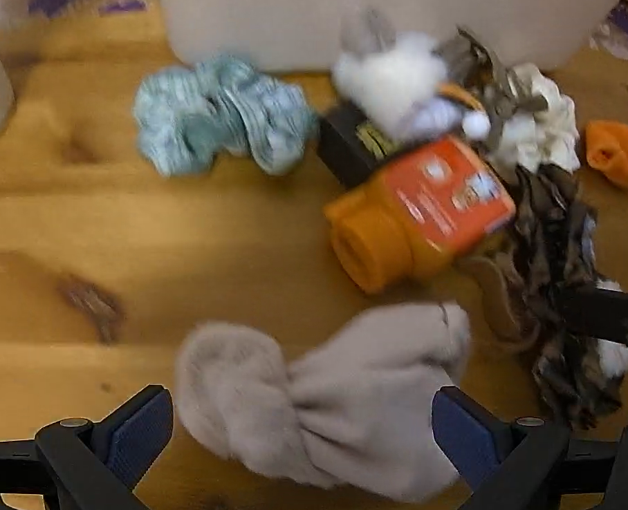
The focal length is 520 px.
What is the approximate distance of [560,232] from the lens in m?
0.229

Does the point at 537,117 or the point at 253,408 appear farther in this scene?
the point at 537,117

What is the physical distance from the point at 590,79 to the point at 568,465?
0.337m

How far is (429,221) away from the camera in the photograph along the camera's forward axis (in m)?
0.217

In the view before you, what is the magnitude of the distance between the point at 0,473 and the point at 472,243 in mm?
201

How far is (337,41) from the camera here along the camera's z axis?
262 millimetres

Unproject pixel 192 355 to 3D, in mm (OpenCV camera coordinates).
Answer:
(-47, 39, 195)

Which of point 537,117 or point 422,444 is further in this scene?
point 537,117

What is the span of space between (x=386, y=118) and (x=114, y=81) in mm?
158

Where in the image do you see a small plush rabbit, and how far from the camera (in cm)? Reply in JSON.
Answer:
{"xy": [395, 79], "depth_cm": 22.3}

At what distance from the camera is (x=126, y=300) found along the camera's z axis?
224 millimetres

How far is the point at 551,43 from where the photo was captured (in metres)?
0.277

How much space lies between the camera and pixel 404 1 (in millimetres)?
234

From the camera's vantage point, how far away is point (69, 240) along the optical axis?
231 millimetres

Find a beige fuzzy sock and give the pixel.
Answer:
(326, 407)

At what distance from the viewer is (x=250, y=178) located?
0.842 ft

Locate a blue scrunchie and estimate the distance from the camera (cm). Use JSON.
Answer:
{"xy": [223, 120], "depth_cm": 24.0}

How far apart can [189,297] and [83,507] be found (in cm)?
16.4

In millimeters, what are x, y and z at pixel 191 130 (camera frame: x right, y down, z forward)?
(-59, -61, 241)

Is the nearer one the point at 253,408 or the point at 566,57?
the point at 253,408
